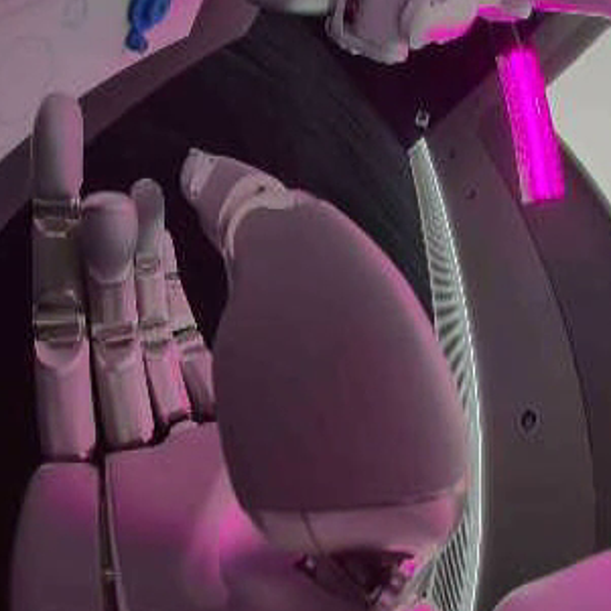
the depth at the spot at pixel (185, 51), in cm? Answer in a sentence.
Seen from the camera, the spot at pixel (185, 51) lies at a depth of 36.7 cm.
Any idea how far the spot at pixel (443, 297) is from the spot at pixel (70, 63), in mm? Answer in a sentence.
The Euclidean distance from the spot at pixel (443, 297) to the spot at pixel (70, 63) measures 2028 mm.
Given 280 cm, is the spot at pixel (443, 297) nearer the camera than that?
Yes.
